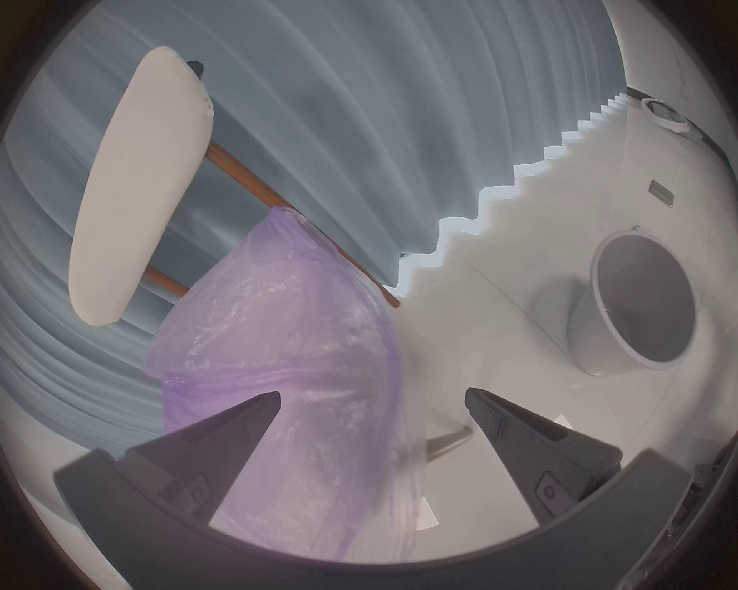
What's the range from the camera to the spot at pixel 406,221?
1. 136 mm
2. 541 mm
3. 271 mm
2
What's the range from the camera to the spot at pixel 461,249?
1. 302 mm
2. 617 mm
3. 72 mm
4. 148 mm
2
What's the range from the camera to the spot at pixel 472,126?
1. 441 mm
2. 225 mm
1
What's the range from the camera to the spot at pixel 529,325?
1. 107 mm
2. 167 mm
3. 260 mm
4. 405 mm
4
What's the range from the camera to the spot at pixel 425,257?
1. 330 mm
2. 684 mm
2
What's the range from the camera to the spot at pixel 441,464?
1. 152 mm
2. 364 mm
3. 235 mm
2
